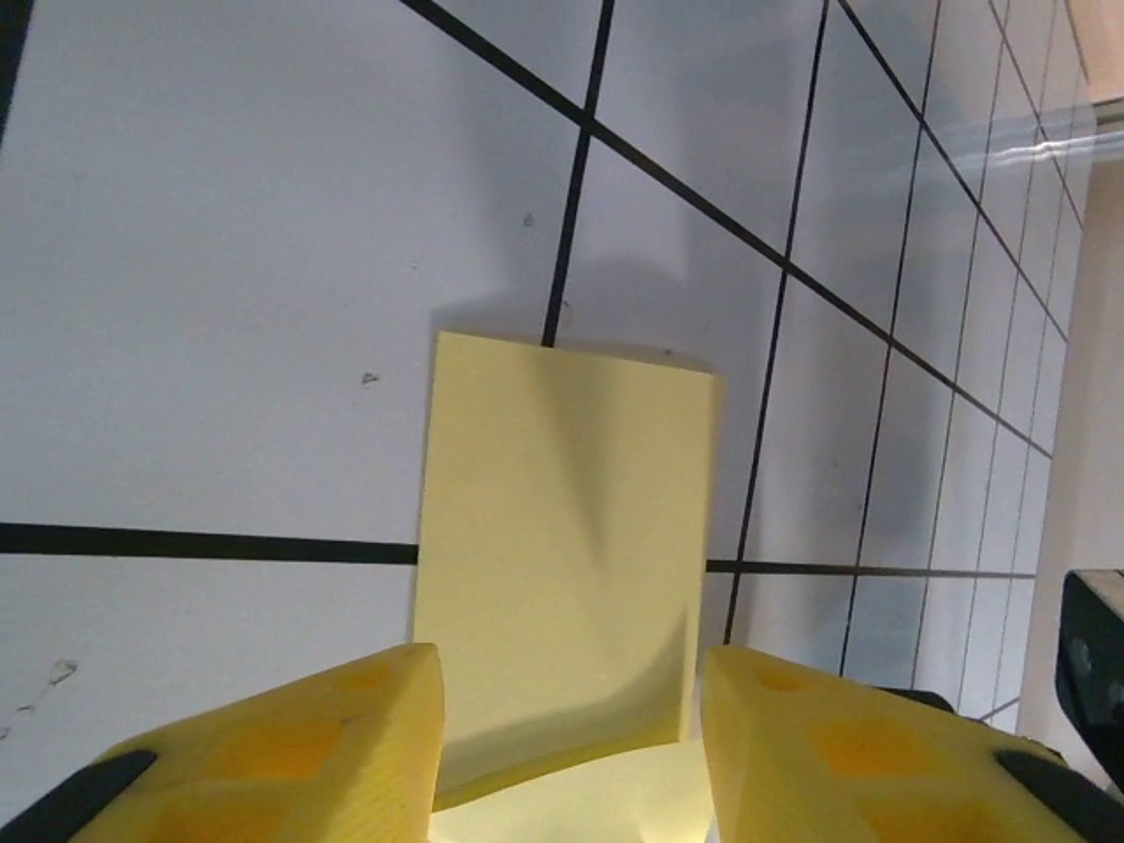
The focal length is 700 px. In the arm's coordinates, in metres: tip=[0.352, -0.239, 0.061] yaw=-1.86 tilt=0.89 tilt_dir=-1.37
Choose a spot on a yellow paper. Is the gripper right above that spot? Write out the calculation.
Yellow paper: pixel (571, 457)
Spot straight below the gripper: (368, 595)
Gap right in the image ≈ 0.053 m
Gap up in the image ≈ 0.021 m
Image right, in the arm's axes = (cos(yaw), sin(yaw)) = (cos(-1.86), sin(-1.86)) = (-0.285, -0.958)
Image up, in the arm's axes = (-sin(yaw), cos(yaw)) = (0.958, -0.285)
Move = gap right · image right + gap up · image up = 0.053 · (-0.285, -0.958) + 0.021 · (0.958, -0.285) = (0.005, -0.057) m
Target = tip + move = (0.352, -0.239) + (0.005, -0.057) = (0.357, -0.296) m
Length of the move = √(0.005² + (-0.057)²) = 0.057 m
Lined up (within 0.02 m)? 0.057 ≥ 0.02, so no
